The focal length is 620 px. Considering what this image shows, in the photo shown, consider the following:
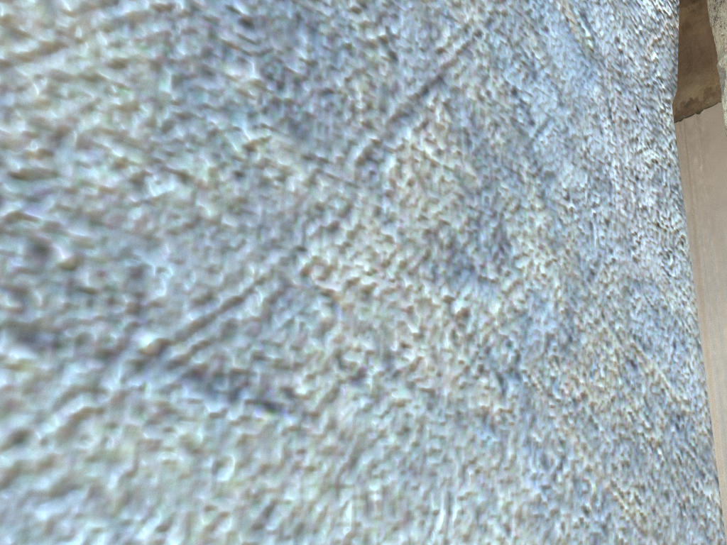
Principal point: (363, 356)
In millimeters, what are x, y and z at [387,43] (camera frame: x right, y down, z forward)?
(14, -175, 348)

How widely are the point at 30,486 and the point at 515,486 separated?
0.25 m

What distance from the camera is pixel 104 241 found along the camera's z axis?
23 cm

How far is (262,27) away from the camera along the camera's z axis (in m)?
0.29

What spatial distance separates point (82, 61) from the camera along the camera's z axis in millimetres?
233

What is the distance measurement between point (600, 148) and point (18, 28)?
1.36ft

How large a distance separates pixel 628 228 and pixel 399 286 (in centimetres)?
27

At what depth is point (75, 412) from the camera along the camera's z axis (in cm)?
21

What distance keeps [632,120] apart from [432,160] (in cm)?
28

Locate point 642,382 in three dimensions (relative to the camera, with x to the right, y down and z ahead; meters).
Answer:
(0.21, 0.02, 0.47)

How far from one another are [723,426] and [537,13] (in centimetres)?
1210

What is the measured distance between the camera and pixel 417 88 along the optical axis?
36 centimetres

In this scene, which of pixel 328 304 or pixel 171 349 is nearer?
pixel 171 349

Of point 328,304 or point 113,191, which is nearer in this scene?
point 113,191

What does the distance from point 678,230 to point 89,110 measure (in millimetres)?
505

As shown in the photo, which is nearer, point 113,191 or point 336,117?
point 113,191

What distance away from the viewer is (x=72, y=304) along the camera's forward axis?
216 millimetres

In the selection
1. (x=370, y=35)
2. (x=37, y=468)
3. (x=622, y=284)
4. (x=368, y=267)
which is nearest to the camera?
(x=37, y=468)

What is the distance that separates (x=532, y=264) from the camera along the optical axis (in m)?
0.40

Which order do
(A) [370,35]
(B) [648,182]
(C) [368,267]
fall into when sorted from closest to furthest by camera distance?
(C) [368,267] → (A) [370,35] → (B) [648,182]

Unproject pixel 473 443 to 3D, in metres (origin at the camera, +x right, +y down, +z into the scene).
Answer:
(0.06, 0.05, 0.33)

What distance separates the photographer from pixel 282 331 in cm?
27

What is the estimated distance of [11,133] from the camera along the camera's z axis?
21 cm
